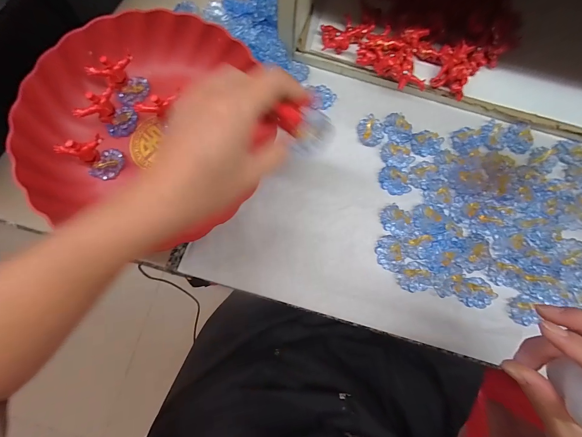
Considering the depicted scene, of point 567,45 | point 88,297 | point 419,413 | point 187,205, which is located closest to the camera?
point 187,205

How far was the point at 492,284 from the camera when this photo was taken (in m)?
0.30

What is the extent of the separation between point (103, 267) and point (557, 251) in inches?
16.60

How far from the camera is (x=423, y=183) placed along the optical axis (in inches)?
12.39

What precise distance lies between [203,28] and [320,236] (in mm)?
250

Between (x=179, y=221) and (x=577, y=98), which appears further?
(x=577, y=98)

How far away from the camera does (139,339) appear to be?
3.200ft

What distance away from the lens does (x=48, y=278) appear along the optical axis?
0.517ft

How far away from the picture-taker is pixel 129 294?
36.97 inches

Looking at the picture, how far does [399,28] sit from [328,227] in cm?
24.9

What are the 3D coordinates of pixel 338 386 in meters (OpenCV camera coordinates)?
(0.058, 0.208, 0.343)

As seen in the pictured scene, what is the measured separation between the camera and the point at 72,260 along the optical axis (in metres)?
0.16

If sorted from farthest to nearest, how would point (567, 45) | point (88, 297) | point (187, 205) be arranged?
1. point (567, 45)
2. point (88, 297)
3. point (187, 205)

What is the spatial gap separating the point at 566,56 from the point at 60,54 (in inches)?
30.14

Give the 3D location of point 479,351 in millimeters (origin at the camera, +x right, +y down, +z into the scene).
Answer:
(193, 136, 283)

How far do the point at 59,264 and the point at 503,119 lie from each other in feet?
1.46

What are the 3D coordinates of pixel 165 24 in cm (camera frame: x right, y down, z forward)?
(-13.3, -20.4, 29.1)

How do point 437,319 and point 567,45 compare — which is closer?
point 437,319

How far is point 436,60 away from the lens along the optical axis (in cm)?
31.7

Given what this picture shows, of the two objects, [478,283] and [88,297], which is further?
[478,283]

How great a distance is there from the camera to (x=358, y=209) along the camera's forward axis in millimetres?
309

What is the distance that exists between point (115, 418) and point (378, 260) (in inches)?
43.52

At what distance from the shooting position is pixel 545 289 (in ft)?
0.96
